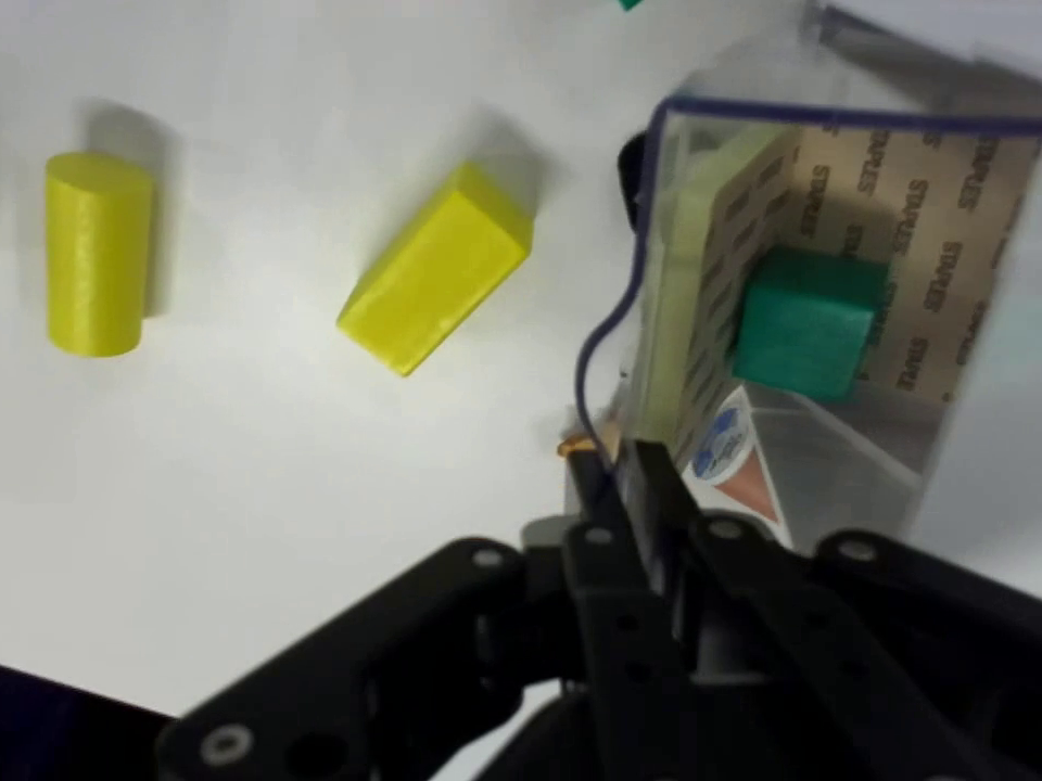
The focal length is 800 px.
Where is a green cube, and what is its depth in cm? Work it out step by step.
Position in the image: (809, 321)
Edges: (791, 391), (823, 254)
Span in pixels = sqrt((823 - 791)^2 + (391 - 254)^2) = 141 px
Actual span: about 3.8 cm
Distance from the camera = focal length * actual span / span in pixels = 800 * 3.8 / 141 = 21.6 cm
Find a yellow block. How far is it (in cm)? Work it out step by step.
Position in the image: (434, 269)
Edges: (367, 350), (507, 196)
Span in pixels = sqrt((507 - 367)^2 + (350 - 196)^2) = 208 px
Actual span: about 6.5 cm
Distance from the camera = focal length * actual span / span in pixels = 800 * 6.5 / 208 = 25.0 cm
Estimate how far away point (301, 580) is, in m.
0.36
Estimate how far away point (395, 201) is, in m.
0.26
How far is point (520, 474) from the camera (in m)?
0.32
